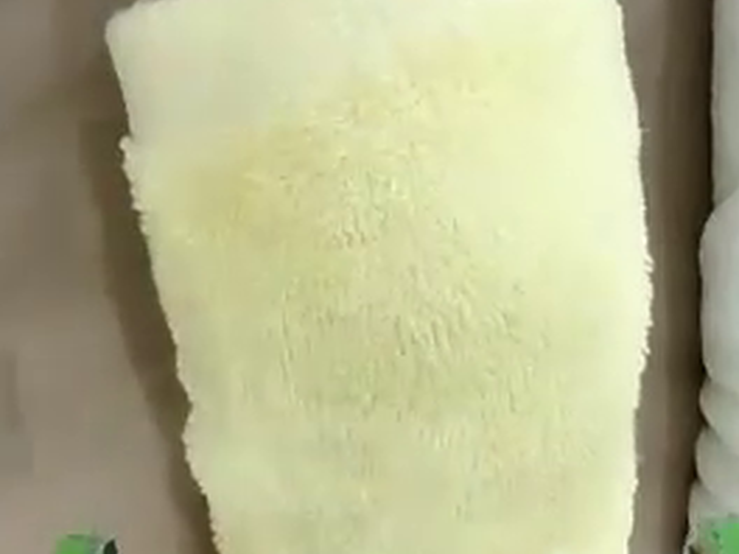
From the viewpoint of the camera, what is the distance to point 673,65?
0.267 meters

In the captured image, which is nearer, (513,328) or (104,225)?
(513,328)

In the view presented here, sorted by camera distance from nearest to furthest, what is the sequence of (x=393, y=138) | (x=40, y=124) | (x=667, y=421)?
1. (x=393, y=138)
2. (x=40, y=124)
3. (x=667, y=421)

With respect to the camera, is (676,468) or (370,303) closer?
(370,303)

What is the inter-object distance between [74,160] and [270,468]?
0.202ft

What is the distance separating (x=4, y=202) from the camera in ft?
0.528

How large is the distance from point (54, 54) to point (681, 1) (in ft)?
0.582

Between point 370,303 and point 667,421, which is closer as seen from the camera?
point 370,303

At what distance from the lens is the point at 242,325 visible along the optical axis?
14.6 cm

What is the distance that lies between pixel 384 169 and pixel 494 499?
54 mm

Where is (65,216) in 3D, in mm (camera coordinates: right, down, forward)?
(-52, -10, 168)

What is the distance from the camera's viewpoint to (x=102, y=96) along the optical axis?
0.551 ft

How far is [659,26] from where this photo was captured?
0.260 meters

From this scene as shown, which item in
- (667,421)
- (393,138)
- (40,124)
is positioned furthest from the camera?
(667,421)

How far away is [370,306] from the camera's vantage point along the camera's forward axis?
13.6cm

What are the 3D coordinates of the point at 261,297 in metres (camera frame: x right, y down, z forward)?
(-0.015, 0.003, 0.141)

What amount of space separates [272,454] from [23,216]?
0.058 meters

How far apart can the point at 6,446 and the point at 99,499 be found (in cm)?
2.2

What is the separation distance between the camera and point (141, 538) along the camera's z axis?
0.189m

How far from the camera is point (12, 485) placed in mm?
171

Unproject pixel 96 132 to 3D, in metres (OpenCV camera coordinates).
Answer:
(-0.047, -0.025, 0.169)

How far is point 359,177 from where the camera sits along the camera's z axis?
0.128 metres

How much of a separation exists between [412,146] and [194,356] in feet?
0.175
